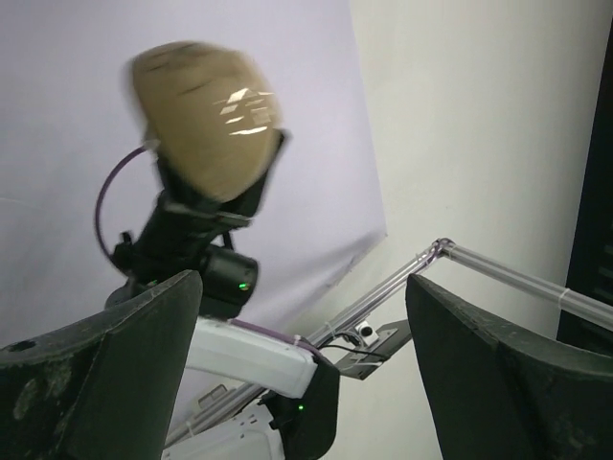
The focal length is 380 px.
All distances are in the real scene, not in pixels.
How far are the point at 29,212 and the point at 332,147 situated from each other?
556mm

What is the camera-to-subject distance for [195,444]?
43.4 cm

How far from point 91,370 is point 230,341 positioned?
0.342 m

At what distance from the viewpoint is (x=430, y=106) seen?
100.2cm

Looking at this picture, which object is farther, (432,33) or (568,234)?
(568,234)

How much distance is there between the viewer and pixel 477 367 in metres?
0.087

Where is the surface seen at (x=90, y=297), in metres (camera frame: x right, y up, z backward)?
(-0.342, -0.103, -0.591)

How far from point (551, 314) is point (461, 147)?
5.253 ft

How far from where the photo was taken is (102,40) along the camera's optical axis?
0.503 m

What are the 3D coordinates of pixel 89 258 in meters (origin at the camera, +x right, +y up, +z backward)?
(-0.334, -0.039, -0.575)

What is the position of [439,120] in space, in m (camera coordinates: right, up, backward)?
(0.375, 0.315, -1.045)

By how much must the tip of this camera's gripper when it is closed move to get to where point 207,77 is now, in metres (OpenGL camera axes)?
(-0.062, 0.115, -0.081)

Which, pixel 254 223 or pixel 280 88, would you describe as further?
pixel 254 223

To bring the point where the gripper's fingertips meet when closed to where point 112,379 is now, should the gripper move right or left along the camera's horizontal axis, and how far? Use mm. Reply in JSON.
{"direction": "left", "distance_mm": 44}

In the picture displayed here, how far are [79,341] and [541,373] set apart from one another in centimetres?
8.9

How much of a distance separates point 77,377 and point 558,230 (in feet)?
7.167

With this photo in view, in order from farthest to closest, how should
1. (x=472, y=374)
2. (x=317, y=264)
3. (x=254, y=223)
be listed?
(x=317, y=264) → (x=254, y=223) → (x=472, y=374)

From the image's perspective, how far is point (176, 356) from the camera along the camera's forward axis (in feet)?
0.403

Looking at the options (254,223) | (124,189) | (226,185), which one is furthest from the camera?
(254,223)

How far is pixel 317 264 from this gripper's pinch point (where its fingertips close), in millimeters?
752

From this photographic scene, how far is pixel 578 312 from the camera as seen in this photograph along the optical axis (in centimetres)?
72.2

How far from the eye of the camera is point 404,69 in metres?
0.898

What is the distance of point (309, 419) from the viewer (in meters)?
0.450

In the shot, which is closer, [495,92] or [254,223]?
[254,223]

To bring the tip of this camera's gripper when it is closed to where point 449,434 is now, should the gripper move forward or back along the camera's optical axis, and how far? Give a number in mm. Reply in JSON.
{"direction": "back", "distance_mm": 46}

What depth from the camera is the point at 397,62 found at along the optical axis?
877mm

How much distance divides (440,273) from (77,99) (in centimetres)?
116.4
